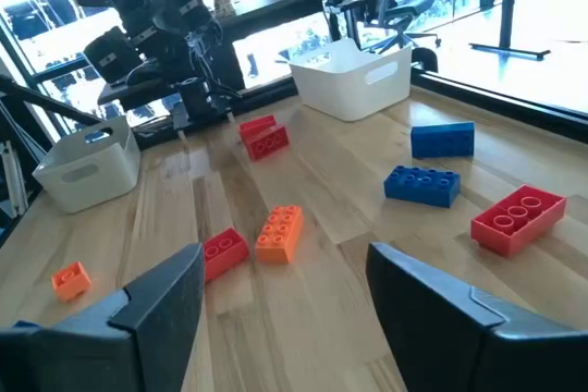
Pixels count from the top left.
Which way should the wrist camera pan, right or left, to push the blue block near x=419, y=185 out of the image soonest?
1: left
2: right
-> 1
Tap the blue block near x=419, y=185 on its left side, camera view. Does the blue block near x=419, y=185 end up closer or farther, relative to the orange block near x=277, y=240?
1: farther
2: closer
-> 1
